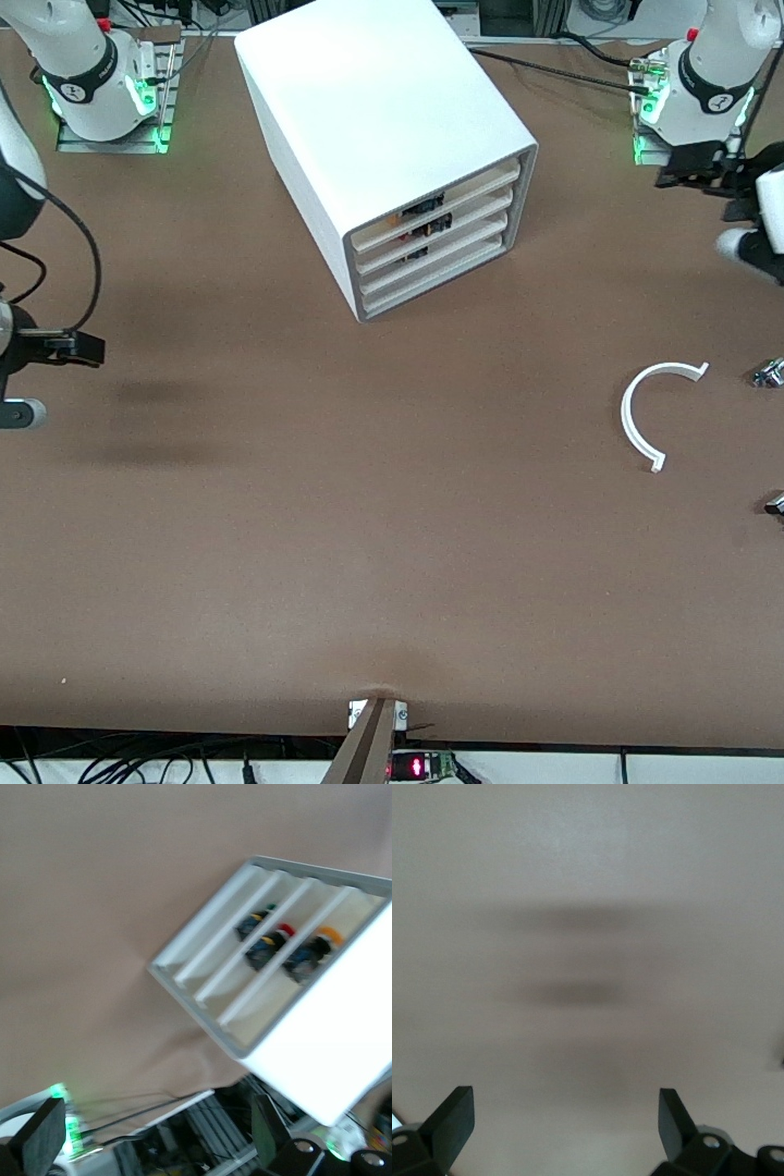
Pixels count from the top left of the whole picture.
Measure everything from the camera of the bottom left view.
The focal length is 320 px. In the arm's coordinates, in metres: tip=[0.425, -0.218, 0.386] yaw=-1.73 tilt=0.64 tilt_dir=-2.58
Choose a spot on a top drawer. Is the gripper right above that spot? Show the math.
Top drawer: at (342, 906)
Where the gripper would land: (54, 903)
Gap right in the image ≈ 0.339 m
Gap up in the image ≈ 0.004 m
Image right, in the arm's axes = (cos(yaw), sin(yaw)) = (cos(-1.73), sin(-1.73)) = (-0.159, -0.987)
Image up, in the arm's axes = (-sin(yaw), cos(yaw)) = (0.987, -0.159)
Move = gap right · image right + gap up · image up = 0.339 · (-0.159, -0.987) + 0.004 · (0.987, -0.159) = (-0.050, -0.335) m
Goal = tip + move = (0.425, -0.218) + (-0.050, -0.335) = (0.375, -0.553) m
Length of the move = √((-0.050)² + (-0.335)²) = 0.339 m
Lined up (within 0.02 m)? 0.339 ≥ 0.02, so no
